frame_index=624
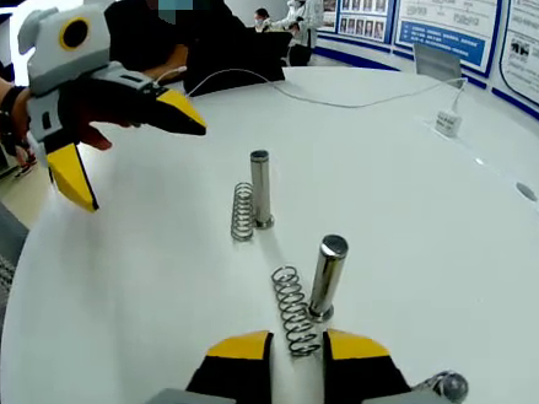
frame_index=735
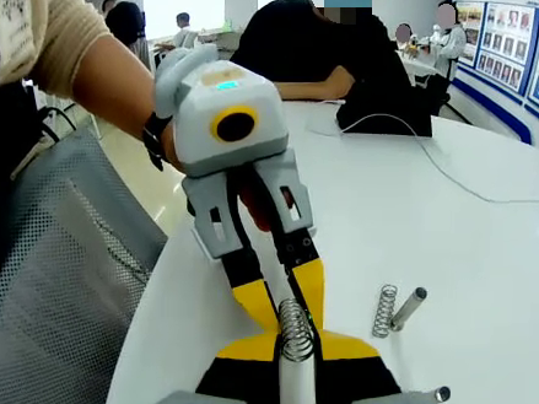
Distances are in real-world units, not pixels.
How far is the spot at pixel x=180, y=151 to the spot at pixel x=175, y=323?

~156 millimetres

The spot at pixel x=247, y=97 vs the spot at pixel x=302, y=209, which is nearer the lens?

the spot at pixel x=247, y=97

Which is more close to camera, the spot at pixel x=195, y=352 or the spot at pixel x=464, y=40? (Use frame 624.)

the spot at pixel x=195, y=352

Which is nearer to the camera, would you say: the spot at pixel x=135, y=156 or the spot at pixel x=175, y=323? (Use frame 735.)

the spot at pixel x=175, y=323

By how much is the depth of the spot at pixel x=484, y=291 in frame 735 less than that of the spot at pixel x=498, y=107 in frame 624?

1122 millimetres

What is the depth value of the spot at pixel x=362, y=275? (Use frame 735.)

~245 millimetres

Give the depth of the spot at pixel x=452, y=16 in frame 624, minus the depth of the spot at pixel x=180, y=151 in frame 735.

1225 millimetres

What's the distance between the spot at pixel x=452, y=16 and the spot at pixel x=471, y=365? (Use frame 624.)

~2593 millimetres

